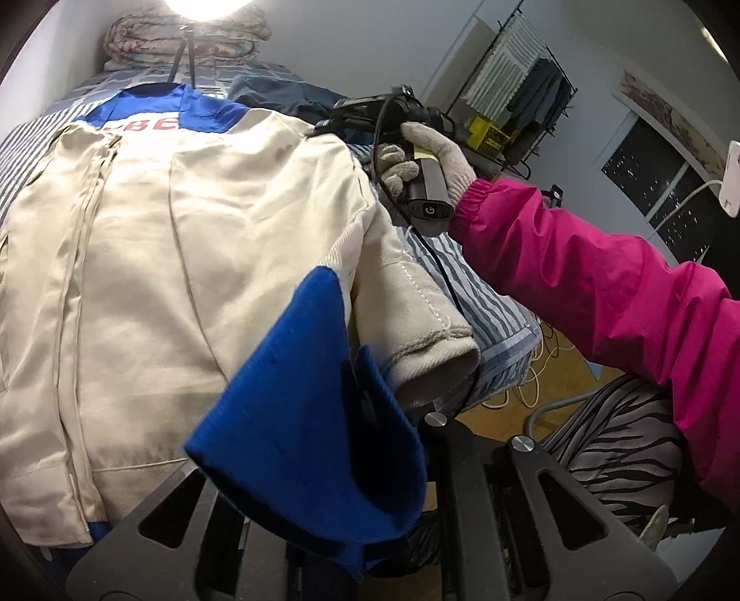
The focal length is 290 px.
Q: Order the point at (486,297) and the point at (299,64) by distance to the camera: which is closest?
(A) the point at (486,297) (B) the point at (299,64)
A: A
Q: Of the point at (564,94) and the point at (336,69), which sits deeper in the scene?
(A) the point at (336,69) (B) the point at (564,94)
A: B
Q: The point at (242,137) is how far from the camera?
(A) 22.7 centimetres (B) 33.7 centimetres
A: B
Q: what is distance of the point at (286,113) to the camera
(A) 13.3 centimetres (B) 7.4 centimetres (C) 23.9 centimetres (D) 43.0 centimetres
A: D
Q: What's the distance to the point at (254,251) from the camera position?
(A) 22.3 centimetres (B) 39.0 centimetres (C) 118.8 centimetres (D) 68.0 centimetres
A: A
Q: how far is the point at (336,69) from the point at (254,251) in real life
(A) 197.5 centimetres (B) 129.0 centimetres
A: A
